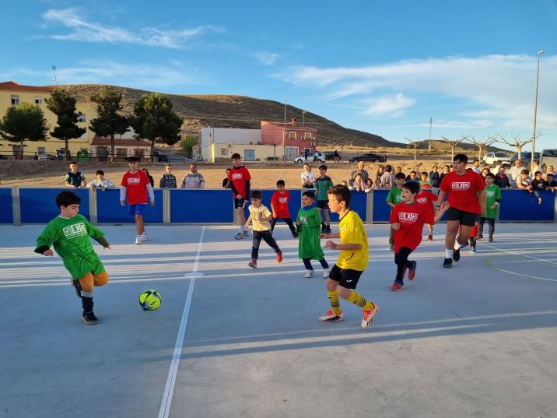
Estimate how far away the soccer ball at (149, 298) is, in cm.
526.6
